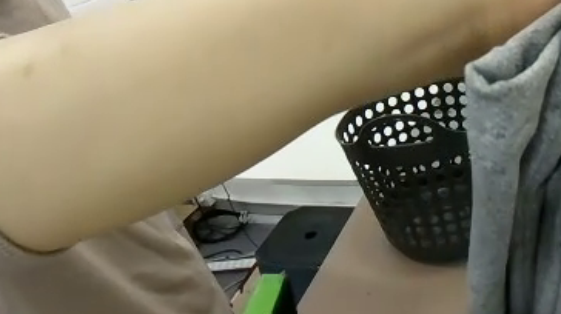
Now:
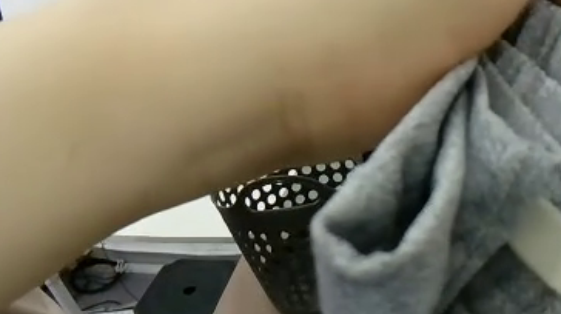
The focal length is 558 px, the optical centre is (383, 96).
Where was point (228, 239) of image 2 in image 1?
[349, 181]
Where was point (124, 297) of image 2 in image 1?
[245, 246]
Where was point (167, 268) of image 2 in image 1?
[289, 216]
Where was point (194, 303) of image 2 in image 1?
[314, 247]
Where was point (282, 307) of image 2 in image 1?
[397, 241]
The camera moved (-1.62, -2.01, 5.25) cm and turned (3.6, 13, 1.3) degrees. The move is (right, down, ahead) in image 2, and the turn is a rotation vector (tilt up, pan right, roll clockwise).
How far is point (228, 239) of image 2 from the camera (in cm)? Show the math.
Match in image 1: (349, 181)
Lens distortion: too large to triangulate
Depth by eye ≈ 90.4 cm
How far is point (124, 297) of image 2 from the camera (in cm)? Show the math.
Match in image 1: (245, 246)
Lens distortion: too large to triangulate
Depth by eye ≈ 203.2 cm
